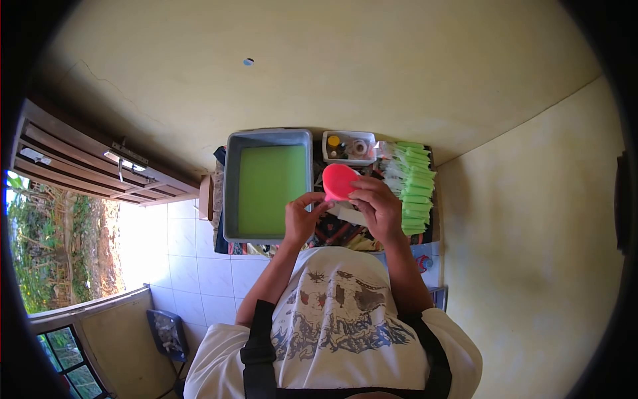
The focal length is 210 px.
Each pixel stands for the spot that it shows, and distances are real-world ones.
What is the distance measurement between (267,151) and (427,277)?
4.257 ft

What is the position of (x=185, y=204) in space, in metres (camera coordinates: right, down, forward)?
(-1.108, 0.020, 1.420)

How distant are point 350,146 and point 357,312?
649 millimetres

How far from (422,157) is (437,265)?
786 mm

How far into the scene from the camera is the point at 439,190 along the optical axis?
128.7 centimetres

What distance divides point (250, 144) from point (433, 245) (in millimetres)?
1279

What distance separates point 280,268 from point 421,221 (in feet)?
2.009

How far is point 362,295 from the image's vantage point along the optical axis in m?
0.373

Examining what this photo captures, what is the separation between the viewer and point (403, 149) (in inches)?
32.00

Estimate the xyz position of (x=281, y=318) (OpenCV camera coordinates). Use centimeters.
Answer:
(-6.7, 20.1, 30.6)

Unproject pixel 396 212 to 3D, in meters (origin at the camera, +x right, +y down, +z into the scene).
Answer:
(0.143, 0.020, 0.364)

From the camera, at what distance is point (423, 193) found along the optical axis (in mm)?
735

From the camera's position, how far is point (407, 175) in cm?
74.6

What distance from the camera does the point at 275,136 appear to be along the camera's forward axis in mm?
712

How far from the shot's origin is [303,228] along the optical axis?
1.417 feet

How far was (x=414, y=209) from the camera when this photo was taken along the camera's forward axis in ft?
2.433

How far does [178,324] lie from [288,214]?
5.536ft

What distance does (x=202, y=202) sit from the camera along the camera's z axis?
1.123m
